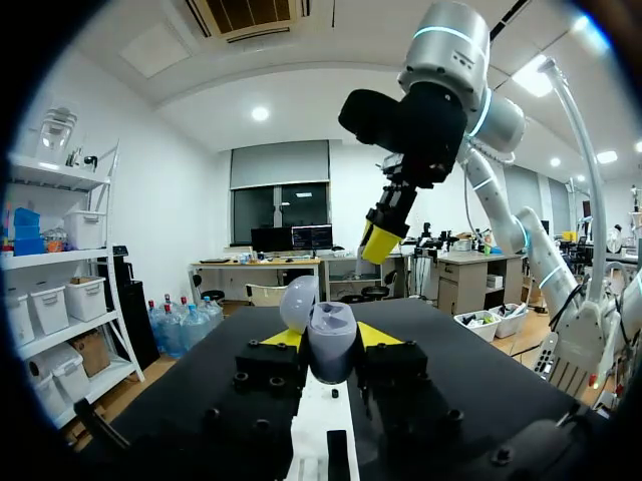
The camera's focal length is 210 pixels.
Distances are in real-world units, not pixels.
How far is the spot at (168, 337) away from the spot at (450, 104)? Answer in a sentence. The vector from the spot at (168, 337) to the spot at (450, 104) has a length of 208.0 centimeters.
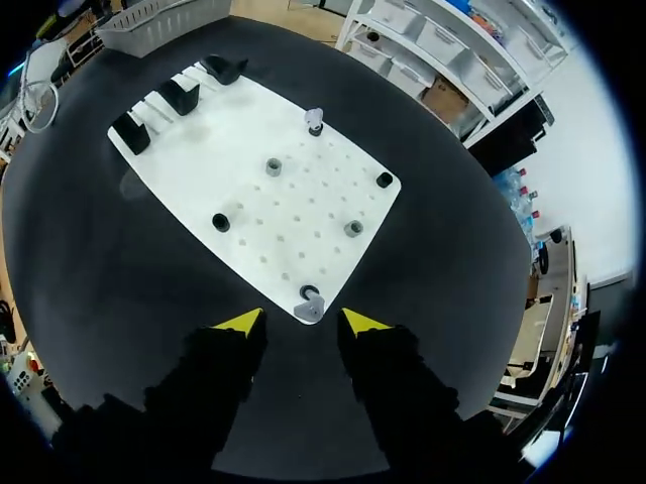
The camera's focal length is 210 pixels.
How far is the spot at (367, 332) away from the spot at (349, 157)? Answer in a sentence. The vector from the spot at (367, 332) to the spot at (349, 157) has a length of 15.7 centimeters.
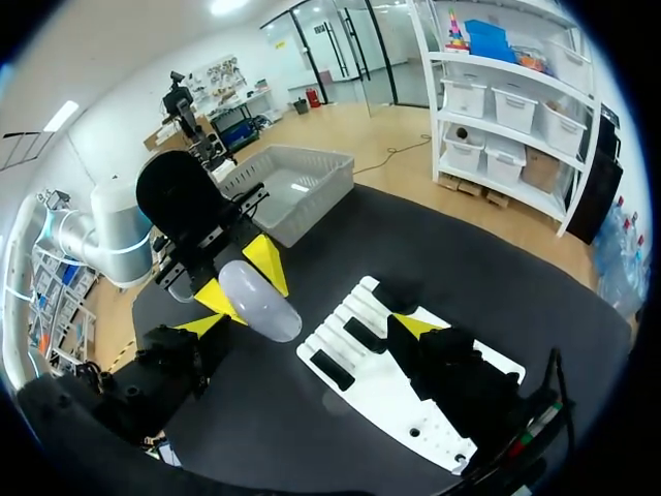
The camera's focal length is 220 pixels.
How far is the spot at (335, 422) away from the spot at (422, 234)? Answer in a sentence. The vector from the spot at (335, 422) to the spot at (422, 234) has a length of 32.4 centimeters.
